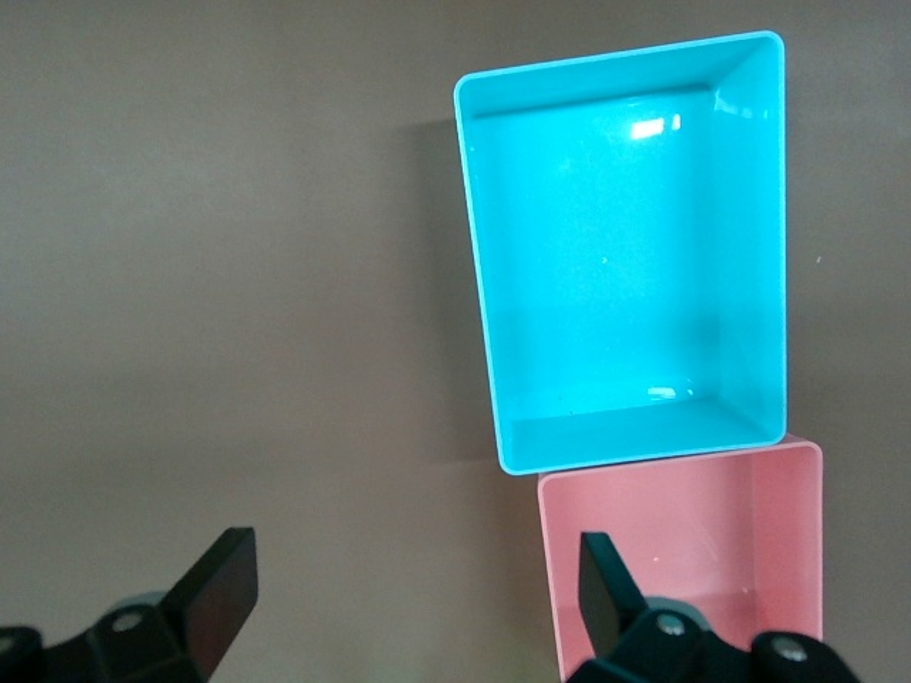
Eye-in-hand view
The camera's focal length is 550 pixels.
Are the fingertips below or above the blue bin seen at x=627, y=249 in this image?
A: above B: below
B: below
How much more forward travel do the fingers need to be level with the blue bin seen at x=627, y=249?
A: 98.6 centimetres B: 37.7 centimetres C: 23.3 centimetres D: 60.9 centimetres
B: 37.7 centimetres
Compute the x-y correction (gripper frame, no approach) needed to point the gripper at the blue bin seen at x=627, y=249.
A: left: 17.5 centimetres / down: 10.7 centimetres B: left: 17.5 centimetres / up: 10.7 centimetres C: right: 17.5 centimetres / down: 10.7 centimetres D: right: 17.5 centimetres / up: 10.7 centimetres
D: right: 17.5 centimetres / up: 10.7 centimetres
